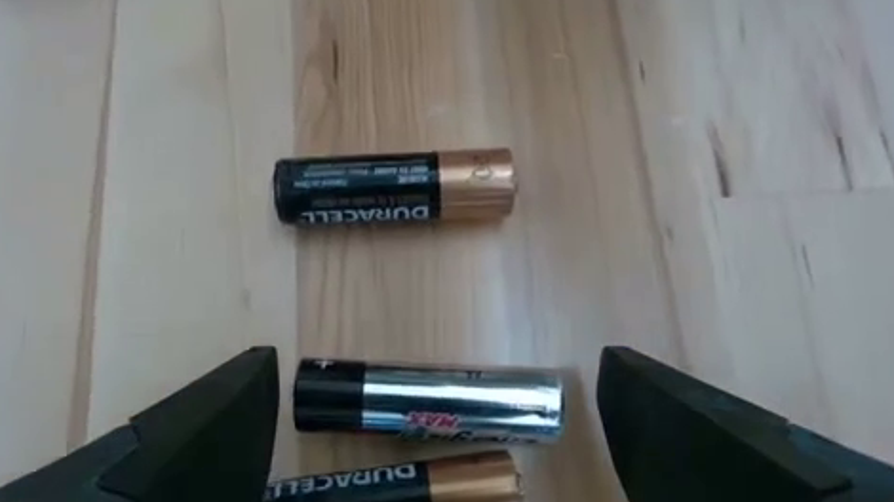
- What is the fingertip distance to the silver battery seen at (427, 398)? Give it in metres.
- The silver battery seen at (427, 398) sits 0.006 m from the gripper's fingertips.
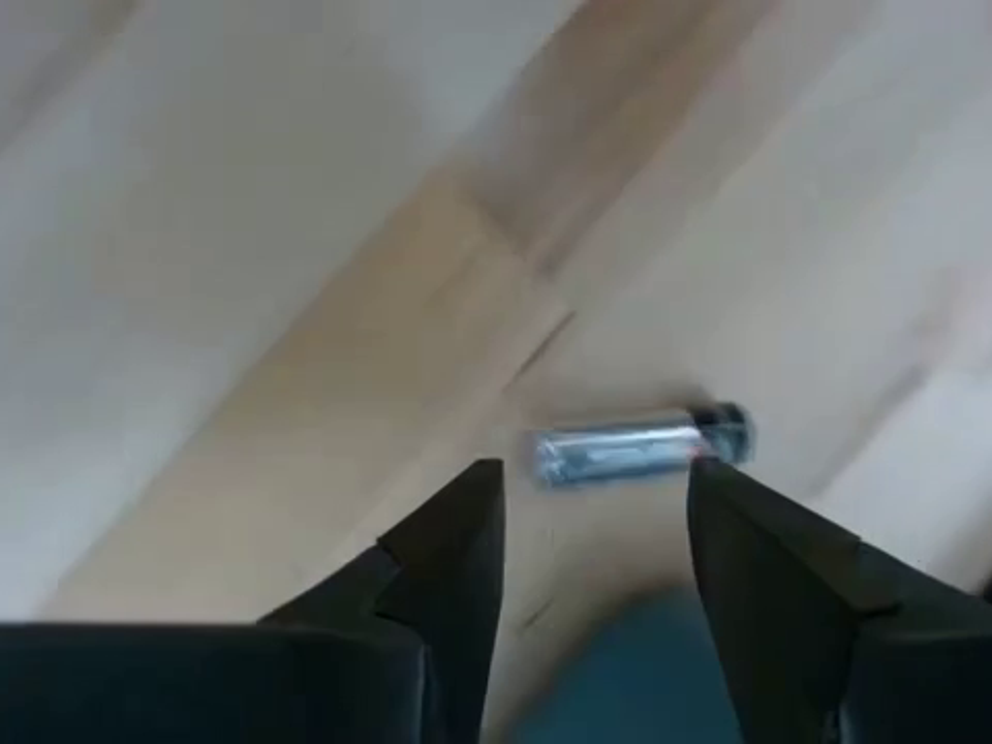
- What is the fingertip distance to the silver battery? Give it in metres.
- The silver battery sits 0.035 m from the gripper's fingertips.
